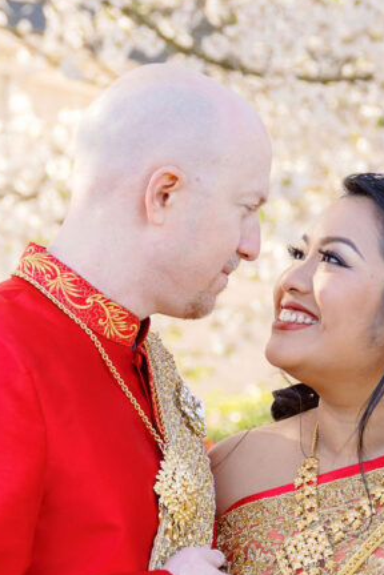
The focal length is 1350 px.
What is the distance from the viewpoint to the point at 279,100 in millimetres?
6649

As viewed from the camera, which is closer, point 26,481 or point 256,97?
point 26,481

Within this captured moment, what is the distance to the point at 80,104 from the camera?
1338 cm

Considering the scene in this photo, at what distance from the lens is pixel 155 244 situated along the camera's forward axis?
2.44 metres

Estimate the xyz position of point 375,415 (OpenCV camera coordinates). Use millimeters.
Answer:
(397, 279, 2914)

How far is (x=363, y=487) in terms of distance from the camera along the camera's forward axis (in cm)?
277

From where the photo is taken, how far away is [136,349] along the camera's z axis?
2.60 meters

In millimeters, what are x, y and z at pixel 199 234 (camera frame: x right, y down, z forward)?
(13, -95, 2427)

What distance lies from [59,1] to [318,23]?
140 centimetres

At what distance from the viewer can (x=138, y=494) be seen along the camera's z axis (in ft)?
7.77

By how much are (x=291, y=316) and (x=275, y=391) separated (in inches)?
19.2

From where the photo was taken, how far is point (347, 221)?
9.54ft

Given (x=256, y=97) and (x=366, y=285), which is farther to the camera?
(x=256, y=97)

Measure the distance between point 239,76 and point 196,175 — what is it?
450 cm

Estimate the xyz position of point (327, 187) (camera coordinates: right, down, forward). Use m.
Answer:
(0.77, -0.57, 7.66)

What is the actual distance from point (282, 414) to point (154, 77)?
3.48 feet

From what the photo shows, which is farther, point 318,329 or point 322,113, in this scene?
point 322,113

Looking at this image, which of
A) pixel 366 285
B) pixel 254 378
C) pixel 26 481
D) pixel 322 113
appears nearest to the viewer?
pixel 26 481

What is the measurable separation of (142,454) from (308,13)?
4.43 metres

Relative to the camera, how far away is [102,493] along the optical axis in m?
2.30

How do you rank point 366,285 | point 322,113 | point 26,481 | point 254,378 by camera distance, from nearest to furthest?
point 26,481 → point 366,285 → point 322,113 → point 254,378

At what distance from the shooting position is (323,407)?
301 cm

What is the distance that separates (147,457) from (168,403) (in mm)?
217
